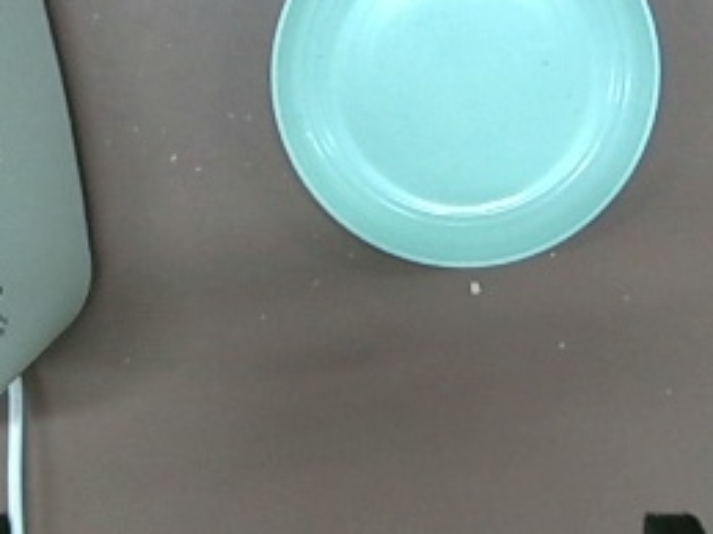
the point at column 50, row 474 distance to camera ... 0.62 m
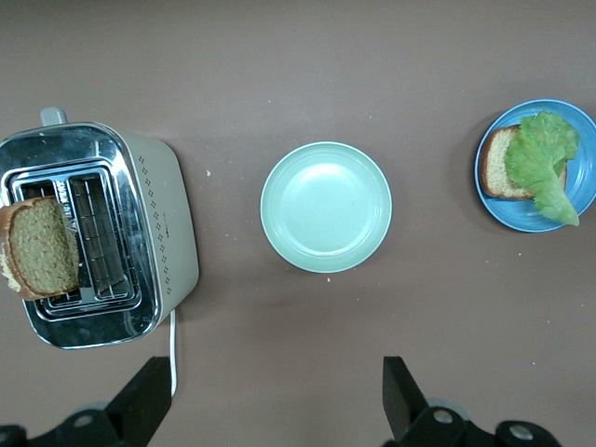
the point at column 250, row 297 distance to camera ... 0.59 m
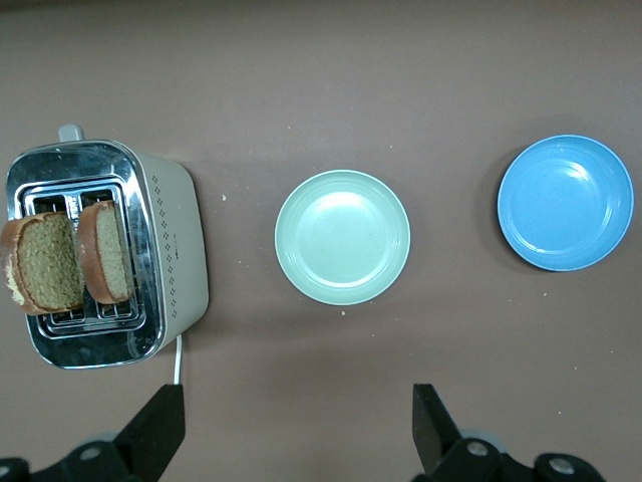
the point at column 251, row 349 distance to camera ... 0.61 m
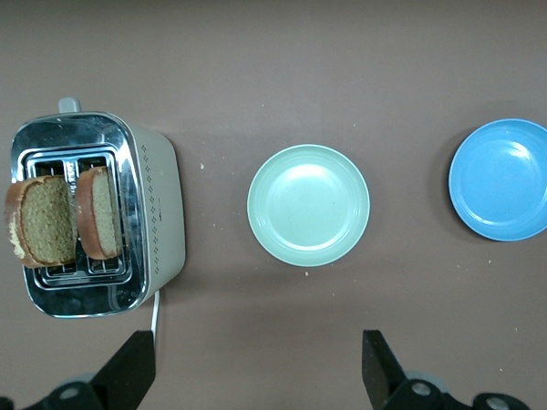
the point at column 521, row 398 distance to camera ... 0.60 m
